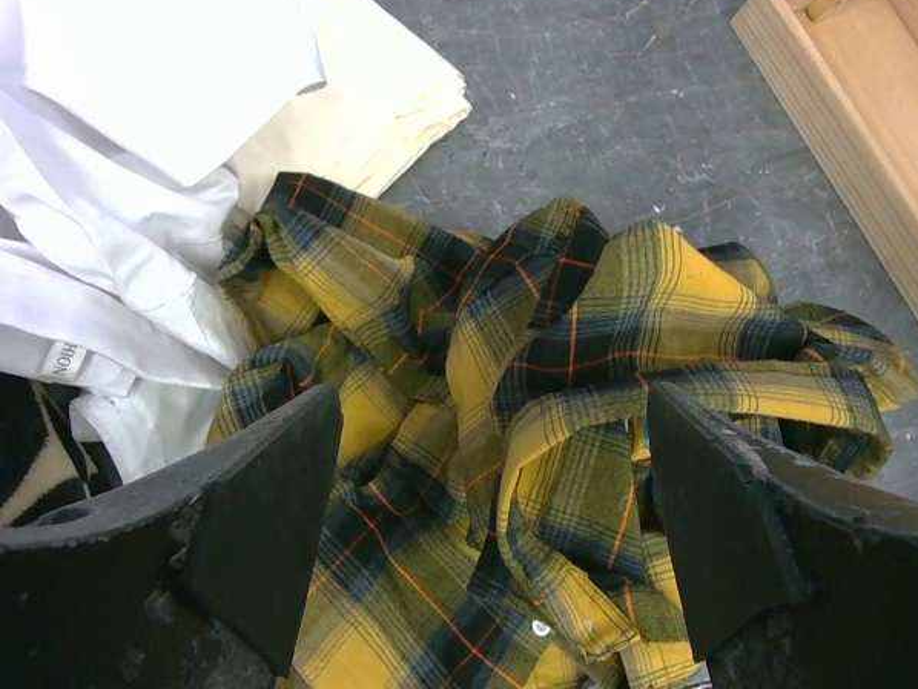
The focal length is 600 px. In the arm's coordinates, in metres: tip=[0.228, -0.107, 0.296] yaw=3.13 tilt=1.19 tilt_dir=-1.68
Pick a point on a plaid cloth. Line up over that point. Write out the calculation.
Plaid cloth: at (530, 321)
Spot straight below the gripper: (400, 462)
Offset right in the image ≈ 0.056 m
Offset up in the image ≈ 0.068 m
Image right, in the arm's axes = (cos(yaw), sin(yaw)) = (cos(3.13), sin(3.13)) = (-1.000, 0.012)
Image up, in the arm's axes = (-sin(yaw), cos(yaw)) = (-0.012, -1.000)
Move = offset right × image right + offset up × image up = 0.056 × (-1.000, 0.012) + 0.068 × (-0.012, -1.000) = (-0.057, -0.067) m
Target = tip + move = (0.228, -0.107) + (-0.057, -0.067) = (0.171, -0.174) m
Length of the move = √((-0.057)² + (-0.067)²) = 0.088 m
Lined up to begin with (within 0.02 m)? 0.088 ≥ 0.02, so no
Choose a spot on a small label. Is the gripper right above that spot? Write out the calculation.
Small label: at (63, 362)
Spot straight below the gripper: (400, 462)
Offset right in the image ≈ -0.179 m
Offset up in the image ≈ 0.046 m
Image right, in the arm's axes = (cos(yaw), sin(yaw)) = (cos(3.13), sin(3.13)) = (-1.000, 0.012)
Image up, in the arm's axes = (-sin(yaw), cos(yaw)) = (-0.012, -1.000)
Move = offset right × image right + offset up × image up = -0.179 × (-1.000, 0.012) + 0.046 × (-0.012, -1.000) = (0.178, -0.048) m
Target = tip + move = (0.228, -0.107) + (0.178, -0.048) = (0.406, -0.155) m
Length of the move = √(0.178² + (-0.048)²) = 0.184 m
Lined up (within 0.02 m)? 0.184 ≥ 0.02, so no
